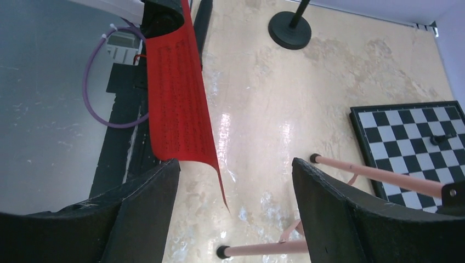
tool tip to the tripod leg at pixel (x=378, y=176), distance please around 7.9 inches
